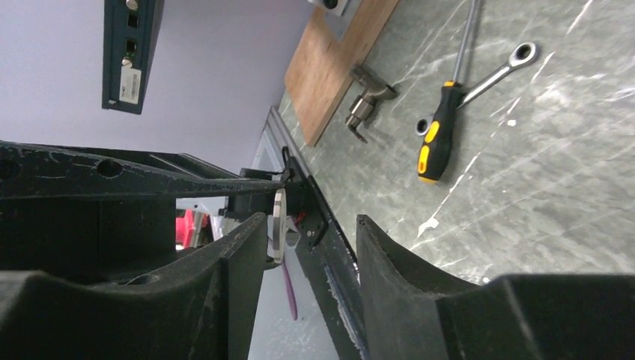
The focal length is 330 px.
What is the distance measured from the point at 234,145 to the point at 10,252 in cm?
71.9

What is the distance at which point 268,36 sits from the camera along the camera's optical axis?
0.69 meters

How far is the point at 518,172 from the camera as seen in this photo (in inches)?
10.87

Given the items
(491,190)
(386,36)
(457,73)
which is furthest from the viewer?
(386,36)

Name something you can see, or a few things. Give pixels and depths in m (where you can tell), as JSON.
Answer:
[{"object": "wooden board", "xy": [338, 63], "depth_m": 0.534}, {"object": "yellow-handled screwdriver", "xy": [437, 132], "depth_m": 0.324}, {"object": "chip", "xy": [280, 225]}, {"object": "wrench", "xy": [496, 78], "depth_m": 0.299}]

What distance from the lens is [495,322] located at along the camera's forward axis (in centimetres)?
3.5

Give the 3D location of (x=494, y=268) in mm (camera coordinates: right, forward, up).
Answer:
(152, 286, -80)

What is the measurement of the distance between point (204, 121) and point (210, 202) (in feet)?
1.12

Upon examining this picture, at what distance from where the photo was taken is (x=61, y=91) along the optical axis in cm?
62.2

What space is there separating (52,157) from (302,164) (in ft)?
1.64

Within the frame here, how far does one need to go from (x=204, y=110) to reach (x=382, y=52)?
464mm

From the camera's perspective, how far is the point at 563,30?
0.26 m

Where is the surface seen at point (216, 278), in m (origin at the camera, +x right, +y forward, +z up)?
(-0.027, 0.080, -0.025)

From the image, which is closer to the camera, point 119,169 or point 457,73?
point 119,169

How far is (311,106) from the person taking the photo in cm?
60.2

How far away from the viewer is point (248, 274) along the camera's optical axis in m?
0.11

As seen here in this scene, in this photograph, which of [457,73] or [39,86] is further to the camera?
[39,86]

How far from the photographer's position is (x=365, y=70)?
47.0 centimetres
